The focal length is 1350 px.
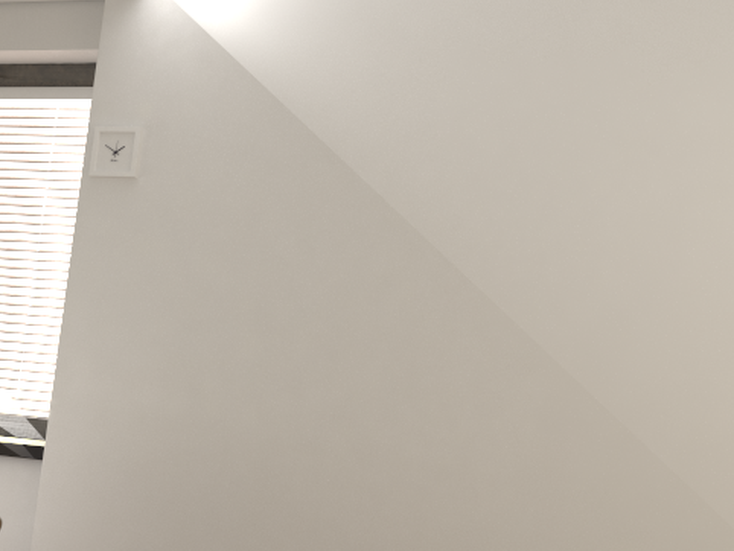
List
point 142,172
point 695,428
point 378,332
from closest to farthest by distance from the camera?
point 695,428 < point 378,332 < point 142,172

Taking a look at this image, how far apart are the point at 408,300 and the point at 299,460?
0.62 meters

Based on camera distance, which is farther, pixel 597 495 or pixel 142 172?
pixel 142 172

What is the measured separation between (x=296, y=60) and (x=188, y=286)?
2.79 ft

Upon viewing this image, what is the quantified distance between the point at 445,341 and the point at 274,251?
654mm

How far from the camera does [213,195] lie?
4.56 meters

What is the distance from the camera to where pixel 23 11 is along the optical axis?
16.6 ft

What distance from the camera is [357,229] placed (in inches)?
173

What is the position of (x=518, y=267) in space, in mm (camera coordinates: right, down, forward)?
(466, -27, 4216)

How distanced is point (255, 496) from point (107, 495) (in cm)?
53

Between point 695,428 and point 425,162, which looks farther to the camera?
point 425,162

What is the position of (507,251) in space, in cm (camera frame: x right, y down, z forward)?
(44, -7, 424)

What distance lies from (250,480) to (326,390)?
381mm

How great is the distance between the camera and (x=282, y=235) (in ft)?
14.6

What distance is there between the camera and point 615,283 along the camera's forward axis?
4.12 metres

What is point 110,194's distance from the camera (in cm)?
467

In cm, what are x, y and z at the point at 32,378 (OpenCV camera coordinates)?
(-125, 38, 498)

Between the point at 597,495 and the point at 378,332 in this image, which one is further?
the point at 378,332

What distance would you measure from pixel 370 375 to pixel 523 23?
1.23 meters

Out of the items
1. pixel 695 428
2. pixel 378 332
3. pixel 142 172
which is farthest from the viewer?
pixel 142 172

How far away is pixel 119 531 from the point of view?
14.6 ft

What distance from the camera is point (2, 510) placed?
470 centimetres

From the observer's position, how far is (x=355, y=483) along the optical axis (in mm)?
4239
